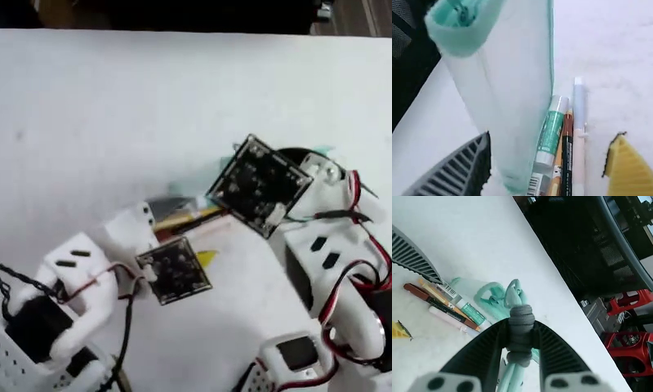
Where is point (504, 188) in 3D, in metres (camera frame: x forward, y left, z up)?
(0.315, 0.020, -0.102)

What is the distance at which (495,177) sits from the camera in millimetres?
329

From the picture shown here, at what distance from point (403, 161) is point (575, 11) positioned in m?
0.354

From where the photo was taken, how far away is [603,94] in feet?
1.028

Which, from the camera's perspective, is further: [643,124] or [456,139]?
[456,139]

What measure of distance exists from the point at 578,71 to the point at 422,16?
1.287ft

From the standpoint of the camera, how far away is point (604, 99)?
12.18 inches

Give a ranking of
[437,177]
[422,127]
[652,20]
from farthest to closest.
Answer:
[422,127] → [652,20] → [437,177]

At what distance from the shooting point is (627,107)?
29.0 cm

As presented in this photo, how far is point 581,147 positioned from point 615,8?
200 mm

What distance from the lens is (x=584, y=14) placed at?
0.401 metres

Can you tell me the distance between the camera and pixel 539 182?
0.925 feet

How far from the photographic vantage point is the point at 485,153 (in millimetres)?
115

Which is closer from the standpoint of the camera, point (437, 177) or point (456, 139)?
point (437, 177)

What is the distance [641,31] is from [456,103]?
0.942 feet

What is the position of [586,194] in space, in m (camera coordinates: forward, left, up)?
(0.265, -0.060, -0.090)

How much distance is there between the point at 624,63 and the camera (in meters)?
0.321

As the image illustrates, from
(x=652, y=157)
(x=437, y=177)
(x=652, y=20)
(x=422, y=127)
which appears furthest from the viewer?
(x=422, y=127)

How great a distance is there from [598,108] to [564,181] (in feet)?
0.291

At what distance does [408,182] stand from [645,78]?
0.349 meters

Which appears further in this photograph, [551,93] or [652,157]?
[551,93]

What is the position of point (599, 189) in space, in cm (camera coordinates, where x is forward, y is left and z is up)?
(26.1, -7.0, -8.4)

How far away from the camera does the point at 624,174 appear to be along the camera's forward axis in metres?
0.099
